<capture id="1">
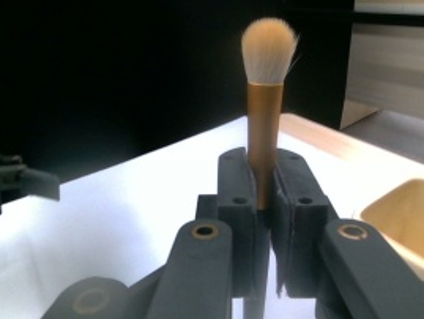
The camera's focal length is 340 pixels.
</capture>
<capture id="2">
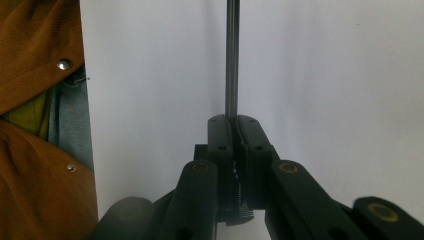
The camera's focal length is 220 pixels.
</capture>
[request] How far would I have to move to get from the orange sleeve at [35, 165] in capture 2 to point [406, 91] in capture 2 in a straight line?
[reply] ~343 millimeters
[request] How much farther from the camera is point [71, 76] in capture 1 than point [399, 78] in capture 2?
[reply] 814 millimeters
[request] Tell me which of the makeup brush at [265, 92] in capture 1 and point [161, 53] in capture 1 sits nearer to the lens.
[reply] The makeup brush at [265, 92] in capture 1
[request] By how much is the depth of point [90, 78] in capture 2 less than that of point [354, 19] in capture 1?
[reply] 945 millimeters
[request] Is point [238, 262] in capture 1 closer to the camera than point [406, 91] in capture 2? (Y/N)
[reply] Y
